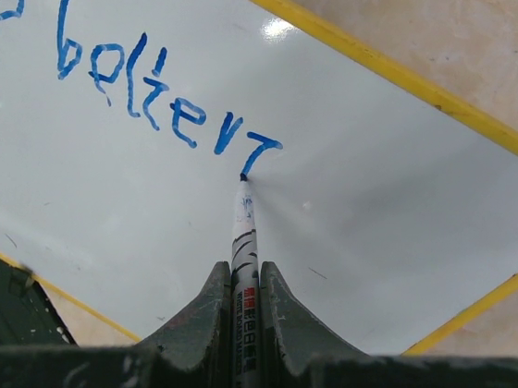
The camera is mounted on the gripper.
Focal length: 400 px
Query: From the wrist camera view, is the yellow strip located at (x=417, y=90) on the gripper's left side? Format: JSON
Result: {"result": false}
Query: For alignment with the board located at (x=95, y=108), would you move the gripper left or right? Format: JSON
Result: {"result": "left"}
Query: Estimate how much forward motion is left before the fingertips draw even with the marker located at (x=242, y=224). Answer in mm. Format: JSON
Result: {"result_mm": 21}
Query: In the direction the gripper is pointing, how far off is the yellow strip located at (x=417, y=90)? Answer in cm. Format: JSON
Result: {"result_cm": 4.8}
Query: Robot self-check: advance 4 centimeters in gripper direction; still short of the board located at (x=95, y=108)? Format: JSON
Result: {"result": true}
